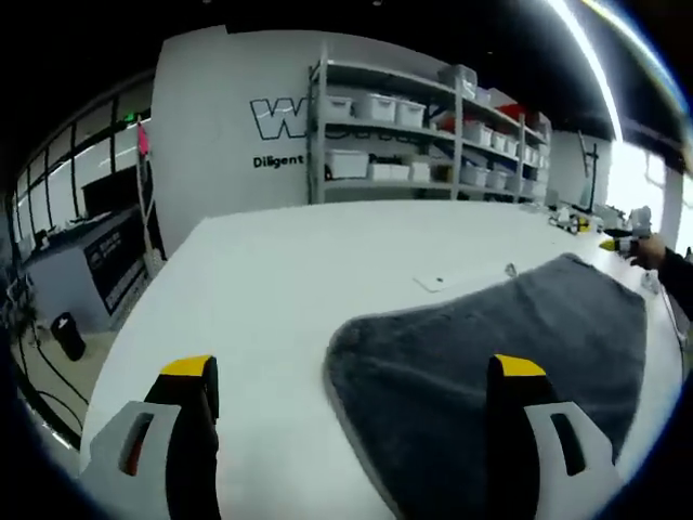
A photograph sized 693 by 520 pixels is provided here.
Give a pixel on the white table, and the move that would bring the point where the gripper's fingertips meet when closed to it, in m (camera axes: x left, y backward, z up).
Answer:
(271, 282), offset (0.115, -0.200, 0.017)

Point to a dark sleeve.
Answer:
(666, 271)

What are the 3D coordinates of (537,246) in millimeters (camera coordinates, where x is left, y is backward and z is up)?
(-543, -504, 38)

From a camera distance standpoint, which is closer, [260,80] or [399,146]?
[260,80]

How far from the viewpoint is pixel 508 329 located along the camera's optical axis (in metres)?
0.224

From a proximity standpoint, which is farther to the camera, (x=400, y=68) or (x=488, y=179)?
(x=488, y=179)

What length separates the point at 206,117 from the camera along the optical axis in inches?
65.46

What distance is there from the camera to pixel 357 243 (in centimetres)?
47.5

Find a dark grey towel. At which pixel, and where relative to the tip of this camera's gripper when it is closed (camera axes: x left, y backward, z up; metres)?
(487, 336), offset (-0.160, -0.095, -0.038)

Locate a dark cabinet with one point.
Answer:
(97,260)

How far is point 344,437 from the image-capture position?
0.422 feet

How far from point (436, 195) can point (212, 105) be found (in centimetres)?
286.6

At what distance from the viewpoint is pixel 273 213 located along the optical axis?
2.308 ft

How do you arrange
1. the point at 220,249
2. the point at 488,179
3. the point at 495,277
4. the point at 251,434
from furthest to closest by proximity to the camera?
the point at 488,179
the point at 220,249
the point at 495,277
the point at 251,434

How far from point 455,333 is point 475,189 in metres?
2.895

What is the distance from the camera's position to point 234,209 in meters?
2.163

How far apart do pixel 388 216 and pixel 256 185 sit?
6.314 feet

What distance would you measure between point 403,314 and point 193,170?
2506mm

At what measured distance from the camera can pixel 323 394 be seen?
16.4 cm

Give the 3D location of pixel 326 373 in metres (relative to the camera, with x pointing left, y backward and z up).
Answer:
(0.022, -0.185, -0.100)

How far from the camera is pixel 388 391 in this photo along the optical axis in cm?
16.6

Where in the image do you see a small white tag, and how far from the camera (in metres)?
(433, 283), 0.331 metres
